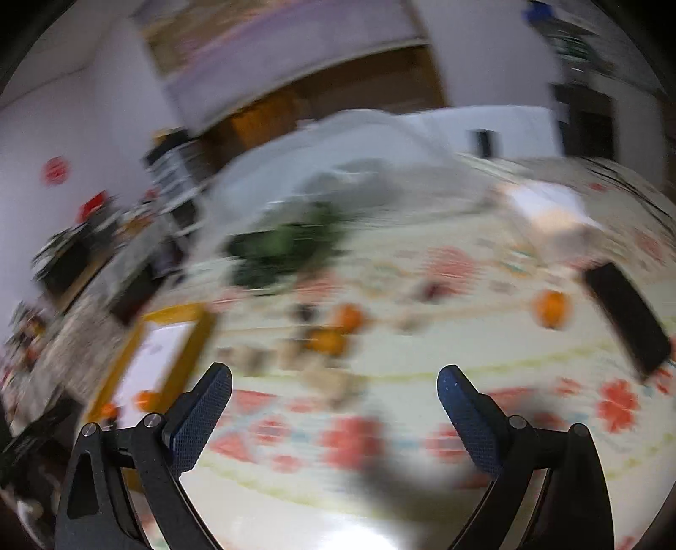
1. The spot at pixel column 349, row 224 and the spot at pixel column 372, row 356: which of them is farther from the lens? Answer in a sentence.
The more distant is the spot at pixel column 349, row 224.
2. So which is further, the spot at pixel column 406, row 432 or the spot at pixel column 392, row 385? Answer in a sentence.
That would be the spot at pixel column 392, row 385.
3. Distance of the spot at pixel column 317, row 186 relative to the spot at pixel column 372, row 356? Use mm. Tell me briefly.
Roughly 397 millimeters.
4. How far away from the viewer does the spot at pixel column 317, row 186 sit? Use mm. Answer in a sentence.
The spot at pixel column 317, row 186 sits about 514 millimeters away.
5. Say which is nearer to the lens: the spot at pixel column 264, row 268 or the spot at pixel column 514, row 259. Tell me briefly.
The spot at pixel column 514, row 259, I think.
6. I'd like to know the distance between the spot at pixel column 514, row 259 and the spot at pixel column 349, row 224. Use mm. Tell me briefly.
Around 283 millimeters, point to point.
